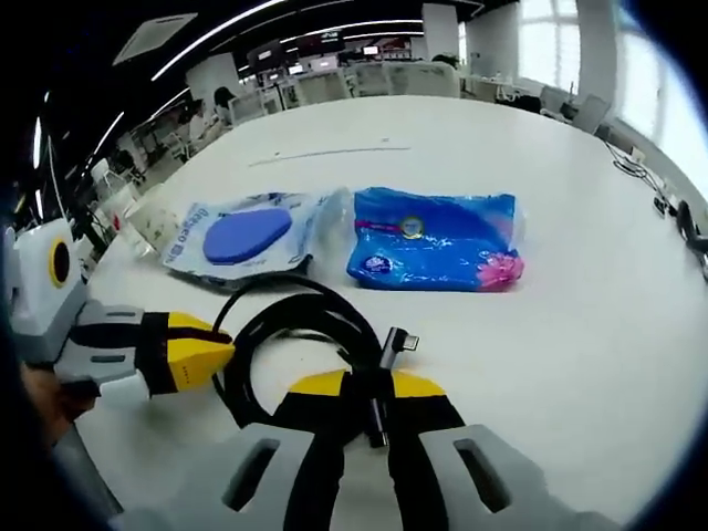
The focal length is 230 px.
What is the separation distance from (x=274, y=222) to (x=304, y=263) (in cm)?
8.2

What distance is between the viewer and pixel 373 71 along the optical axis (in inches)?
83.34

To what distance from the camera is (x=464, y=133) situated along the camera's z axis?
0.361 m

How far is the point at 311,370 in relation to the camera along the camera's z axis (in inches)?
5.19

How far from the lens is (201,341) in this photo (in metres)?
0.111

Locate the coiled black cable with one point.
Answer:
(299, 332)

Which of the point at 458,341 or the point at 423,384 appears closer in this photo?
the point at 423,384

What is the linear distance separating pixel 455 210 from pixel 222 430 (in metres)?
0.234

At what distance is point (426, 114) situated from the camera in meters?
0.464

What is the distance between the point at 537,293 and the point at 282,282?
20.1cm

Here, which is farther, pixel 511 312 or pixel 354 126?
pixel 354 126

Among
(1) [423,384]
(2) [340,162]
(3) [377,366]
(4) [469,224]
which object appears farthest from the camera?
(2) [340,162]

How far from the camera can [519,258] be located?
142 millimetres

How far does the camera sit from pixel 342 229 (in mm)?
199

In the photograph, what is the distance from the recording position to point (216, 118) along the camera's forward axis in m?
2.057

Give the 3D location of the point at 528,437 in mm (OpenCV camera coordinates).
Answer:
(96, 98, 83)

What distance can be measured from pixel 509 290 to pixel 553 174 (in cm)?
27.8

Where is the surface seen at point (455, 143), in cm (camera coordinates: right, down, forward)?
(15.2, -21.1, 32.6)
